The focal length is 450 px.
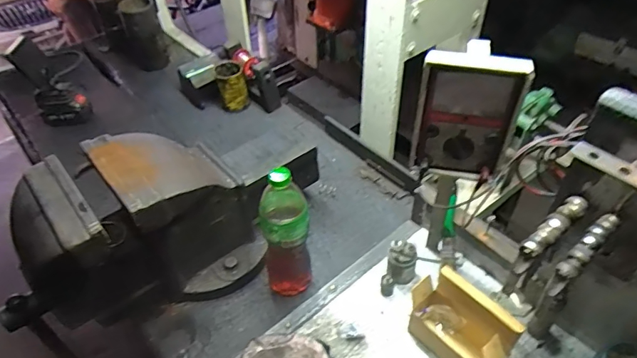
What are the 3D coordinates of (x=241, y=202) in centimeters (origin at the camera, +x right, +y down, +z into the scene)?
(-13.4, 4.1, 79.0)

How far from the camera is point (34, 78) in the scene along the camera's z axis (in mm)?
1045

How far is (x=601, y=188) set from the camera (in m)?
0.540

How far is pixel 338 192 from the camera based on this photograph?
3.301 feet

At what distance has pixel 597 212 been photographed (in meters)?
0.557

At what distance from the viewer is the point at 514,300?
756mm

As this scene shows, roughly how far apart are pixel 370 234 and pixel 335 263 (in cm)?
9.8

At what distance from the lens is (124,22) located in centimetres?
114.2

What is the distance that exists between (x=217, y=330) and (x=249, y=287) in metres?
0.096

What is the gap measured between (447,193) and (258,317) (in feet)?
1.284

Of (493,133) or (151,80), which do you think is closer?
(493,133)

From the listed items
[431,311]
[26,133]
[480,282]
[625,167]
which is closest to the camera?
[625,167]

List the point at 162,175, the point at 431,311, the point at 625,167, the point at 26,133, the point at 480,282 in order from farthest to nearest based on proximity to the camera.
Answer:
1. the point at 26,133
2. the point at 480,282
3. the point at 431,311
4. the point at 162,175
5. the point at 625,167

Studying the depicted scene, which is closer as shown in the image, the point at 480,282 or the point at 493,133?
the point at 493,133

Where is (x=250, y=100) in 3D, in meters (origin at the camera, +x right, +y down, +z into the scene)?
(-0.179, -0.207, 1.183)

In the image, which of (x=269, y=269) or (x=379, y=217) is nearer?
(x=269, y=269)

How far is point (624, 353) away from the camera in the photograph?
610 mm

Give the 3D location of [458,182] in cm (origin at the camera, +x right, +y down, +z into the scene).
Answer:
(23.2, 0.6, 74.7)

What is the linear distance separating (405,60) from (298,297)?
56.4 centimetres

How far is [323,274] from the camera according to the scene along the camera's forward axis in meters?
0.848

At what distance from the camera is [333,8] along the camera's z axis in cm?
139.6

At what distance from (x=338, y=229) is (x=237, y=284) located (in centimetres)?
23.5

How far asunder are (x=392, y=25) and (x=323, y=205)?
16.25 inches
